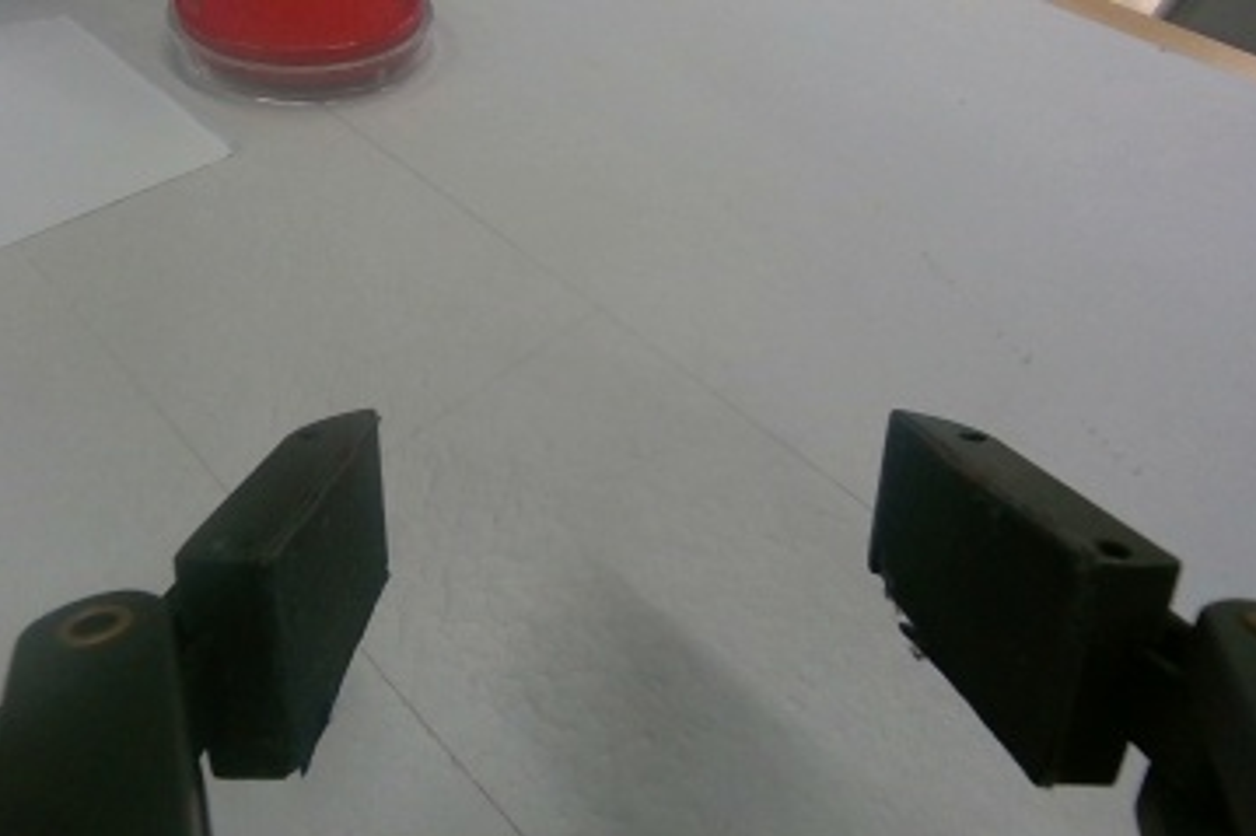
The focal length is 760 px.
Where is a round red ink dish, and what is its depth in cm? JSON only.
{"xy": [288, 50], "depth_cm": 21.7}
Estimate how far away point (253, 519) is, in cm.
7.0
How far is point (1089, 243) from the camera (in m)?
0.221
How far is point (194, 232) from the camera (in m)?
0.187
